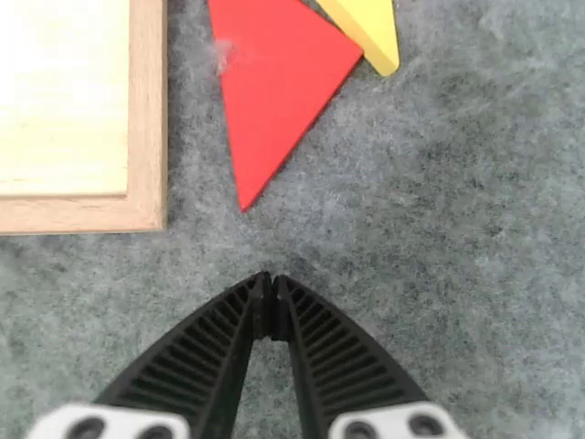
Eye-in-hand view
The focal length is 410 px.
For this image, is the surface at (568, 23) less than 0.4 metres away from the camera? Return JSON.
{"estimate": true}
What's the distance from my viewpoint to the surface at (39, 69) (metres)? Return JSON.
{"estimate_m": 0.138}
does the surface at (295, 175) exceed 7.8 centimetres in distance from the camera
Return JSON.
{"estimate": true}
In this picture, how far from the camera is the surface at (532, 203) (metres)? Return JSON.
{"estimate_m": 0.152}
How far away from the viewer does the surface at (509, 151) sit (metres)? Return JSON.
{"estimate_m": 0.153}
